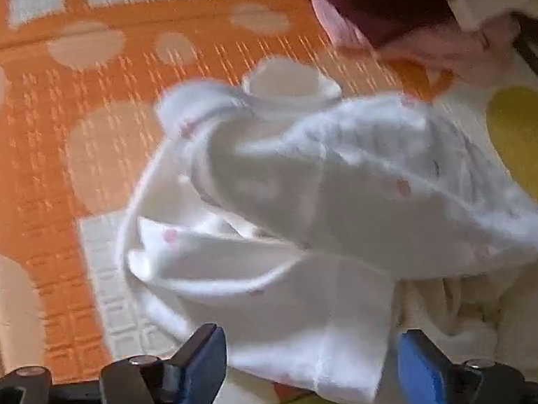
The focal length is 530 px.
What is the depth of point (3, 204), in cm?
25.8
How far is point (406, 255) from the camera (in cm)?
21.5
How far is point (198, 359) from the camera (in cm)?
12.1
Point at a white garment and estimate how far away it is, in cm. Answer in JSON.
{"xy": [306, 220], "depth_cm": 19.3}
